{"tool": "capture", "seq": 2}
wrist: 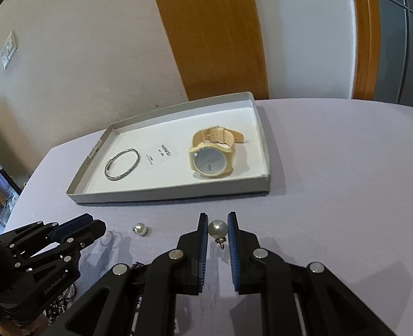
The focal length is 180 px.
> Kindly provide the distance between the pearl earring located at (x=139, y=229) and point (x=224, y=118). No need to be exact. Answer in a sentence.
Measured in 3D, the distance from the pearl earring located at (x=139, y=229) to point (x=224, y=118) is 8 in.
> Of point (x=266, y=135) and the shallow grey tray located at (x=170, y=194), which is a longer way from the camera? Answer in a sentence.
Of point (x=266, y=135) and the shallow grey tray located at (x=170, y=194), the camera is farther from point (x=266, y=135).
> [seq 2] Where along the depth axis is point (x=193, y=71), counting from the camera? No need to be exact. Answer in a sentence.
Looking through the camera, point (x=193, y=71) is about 12 in away.
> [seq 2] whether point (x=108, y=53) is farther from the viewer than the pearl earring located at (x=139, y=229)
yes
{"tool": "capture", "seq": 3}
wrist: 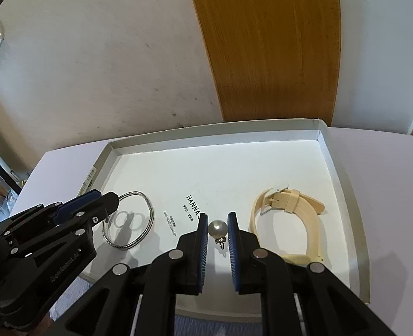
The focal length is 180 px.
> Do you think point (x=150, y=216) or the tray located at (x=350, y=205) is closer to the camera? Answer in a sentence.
Between point (x=150, y=216) and the tray located at (x=350, y=205), the one more in the foreground is the tray located at (x=350, y=205).
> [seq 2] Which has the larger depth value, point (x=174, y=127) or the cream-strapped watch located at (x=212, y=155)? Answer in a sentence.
Comparing the cream-strapped watch located at (x=212, y=155) and point (x=174, y=127), the more distant object is point (x=174, y=127).
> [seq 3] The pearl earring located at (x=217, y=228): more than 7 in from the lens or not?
no
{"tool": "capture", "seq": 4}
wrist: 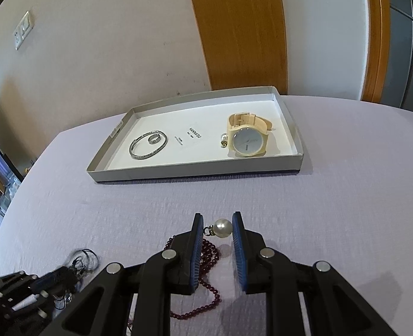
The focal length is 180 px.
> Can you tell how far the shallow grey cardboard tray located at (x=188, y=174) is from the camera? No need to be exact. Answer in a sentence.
The camera sees the shallow grey cardboard tray located at (x=188, y=174) at a depth of 8 in.
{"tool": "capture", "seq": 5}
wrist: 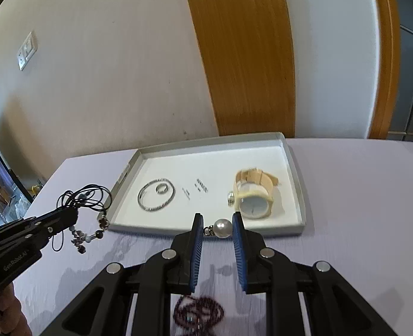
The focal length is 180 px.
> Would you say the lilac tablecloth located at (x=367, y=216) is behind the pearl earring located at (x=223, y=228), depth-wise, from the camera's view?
yes
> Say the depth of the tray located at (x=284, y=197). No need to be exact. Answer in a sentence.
The estimated depth of the tray located at (x=284, y=197) from the camera is 9 in.
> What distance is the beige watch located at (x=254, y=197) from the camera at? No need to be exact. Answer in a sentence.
The camera is separated from the beige watch located at (x=254, y=197) by 8 in.
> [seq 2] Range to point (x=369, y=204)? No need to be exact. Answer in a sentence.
Point (x=369, y=204) appears at a camera distance of 5 in.
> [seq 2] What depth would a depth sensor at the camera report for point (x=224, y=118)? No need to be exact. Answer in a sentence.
The estimated depth of point (x=224, y=118) from the camera is 12 in.
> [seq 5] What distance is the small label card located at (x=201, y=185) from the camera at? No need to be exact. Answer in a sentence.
From the lens, the small label card located at (x=201, y=185) is about 12 in away.
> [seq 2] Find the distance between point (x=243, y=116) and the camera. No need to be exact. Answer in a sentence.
Relative to the camera, point (x=243, y=116) sits at a depth of 11 in.
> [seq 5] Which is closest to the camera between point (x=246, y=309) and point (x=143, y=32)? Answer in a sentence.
Depth-wise, of point (x=246, y=309) and point (x=143, y=32), the nearer is point (x=246, y=309).
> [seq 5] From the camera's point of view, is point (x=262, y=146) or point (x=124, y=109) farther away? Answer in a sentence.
Comparing point (x=262, y=146) and point (x=124, y=109), the more distant object is point (x=124, y=109).
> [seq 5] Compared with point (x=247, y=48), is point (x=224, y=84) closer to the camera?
no
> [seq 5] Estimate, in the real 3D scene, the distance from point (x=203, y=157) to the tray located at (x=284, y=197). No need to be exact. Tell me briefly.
Straight-line distance, point (x=203, y=157) to the tray located at (x=284, y=197): 7 in.
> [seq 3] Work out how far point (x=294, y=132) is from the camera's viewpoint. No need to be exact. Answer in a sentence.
Point (x=294, y=132) appears at a camera distance of 8 in.
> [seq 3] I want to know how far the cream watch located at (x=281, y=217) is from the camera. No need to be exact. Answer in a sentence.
The cream watch located at (x=281, y=217) is at a depth of 6 in.
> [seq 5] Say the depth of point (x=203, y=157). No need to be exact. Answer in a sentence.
Relative to the camera, point (x=203, y=157) sits at a depth of 14 in.
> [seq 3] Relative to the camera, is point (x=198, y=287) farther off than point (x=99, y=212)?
no
